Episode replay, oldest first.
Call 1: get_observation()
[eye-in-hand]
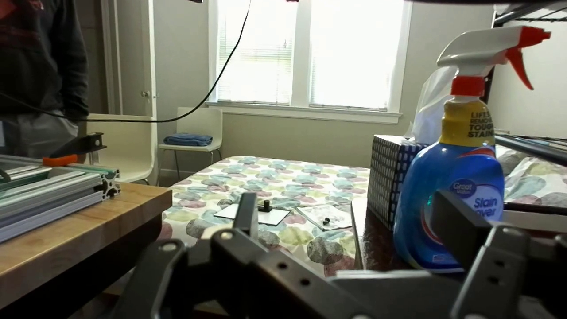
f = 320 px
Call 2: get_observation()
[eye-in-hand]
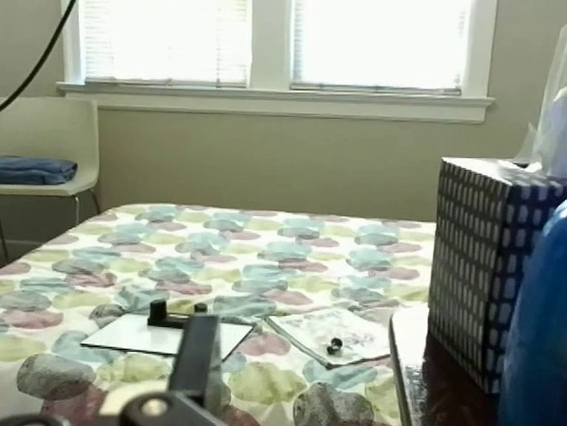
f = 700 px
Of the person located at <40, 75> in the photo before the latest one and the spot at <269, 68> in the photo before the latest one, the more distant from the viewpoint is the spot at <269, 68> in the photo before the latest one.
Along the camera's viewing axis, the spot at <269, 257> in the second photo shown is 194 centimeters out.
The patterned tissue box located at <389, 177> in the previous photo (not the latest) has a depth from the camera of 48 centimeters.
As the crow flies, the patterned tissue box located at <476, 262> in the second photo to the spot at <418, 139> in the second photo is 274 centimeters.
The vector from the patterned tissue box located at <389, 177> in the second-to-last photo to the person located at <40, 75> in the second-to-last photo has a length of 138 centimeters.
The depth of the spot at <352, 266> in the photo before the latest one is 114 centimeters.
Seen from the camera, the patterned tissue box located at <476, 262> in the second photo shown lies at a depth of 43 centimeters.
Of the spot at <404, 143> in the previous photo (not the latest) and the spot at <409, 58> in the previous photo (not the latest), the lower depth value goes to the spot at <404, 143> in the previous photo (not the latest).
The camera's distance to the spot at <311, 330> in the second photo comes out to 142 centimeters.
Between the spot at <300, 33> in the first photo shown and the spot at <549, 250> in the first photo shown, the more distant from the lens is the spot at <300, 33> in the first photo shown.
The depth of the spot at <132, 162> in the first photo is 184 centimeters.
